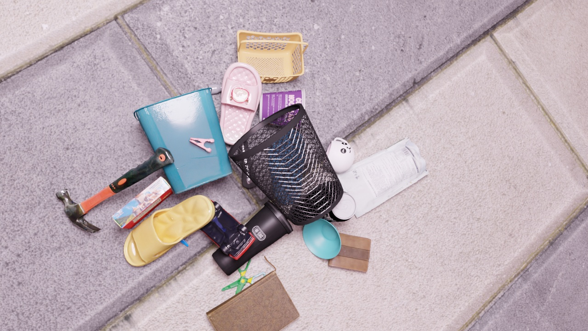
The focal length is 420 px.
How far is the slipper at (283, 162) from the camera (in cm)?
118.8
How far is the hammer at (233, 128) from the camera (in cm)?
118.6
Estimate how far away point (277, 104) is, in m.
1.13
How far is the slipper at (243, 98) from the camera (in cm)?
112.5
